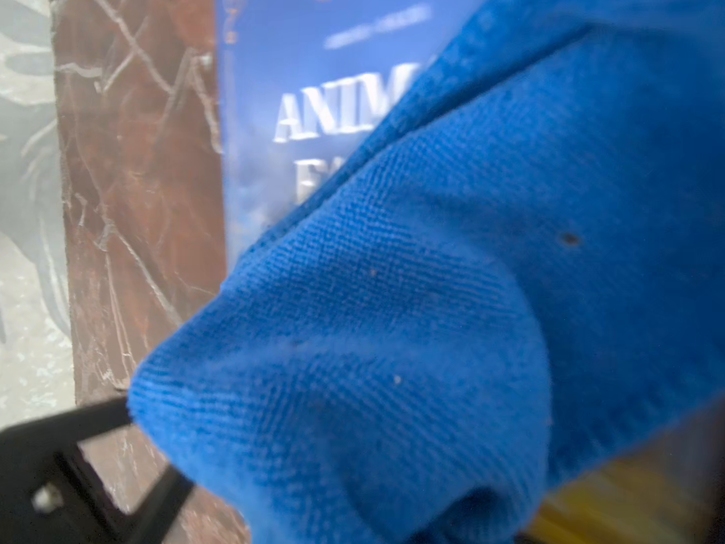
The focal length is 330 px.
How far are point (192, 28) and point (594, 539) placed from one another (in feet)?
0.73

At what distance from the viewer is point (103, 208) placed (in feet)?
0.84

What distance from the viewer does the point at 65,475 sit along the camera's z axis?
0.10m

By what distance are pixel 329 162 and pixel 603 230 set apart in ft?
0.23

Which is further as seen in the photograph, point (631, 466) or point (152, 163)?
point (152, 163)

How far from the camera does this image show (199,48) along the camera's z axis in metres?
0.15

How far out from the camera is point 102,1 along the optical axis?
0.22 metres

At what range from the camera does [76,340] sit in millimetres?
355

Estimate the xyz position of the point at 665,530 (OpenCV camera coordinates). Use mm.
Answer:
(63, 50, 67)

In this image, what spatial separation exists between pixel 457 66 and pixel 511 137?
0.066ft

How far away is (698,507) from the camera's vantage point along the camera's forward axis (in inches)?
2.48

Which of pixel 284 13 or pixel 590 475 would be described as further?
pixel 284 13

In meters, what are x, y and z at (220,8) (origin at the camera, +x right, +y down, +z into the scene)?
(-0.053, -0.093, 0.129)

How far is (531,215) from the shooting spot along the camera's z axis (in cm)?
7.0

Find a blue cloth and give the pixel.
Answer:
(469, 288)

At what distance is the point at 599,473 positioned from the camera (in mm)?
74

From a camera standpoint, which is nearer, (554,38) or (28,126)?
(554,38)
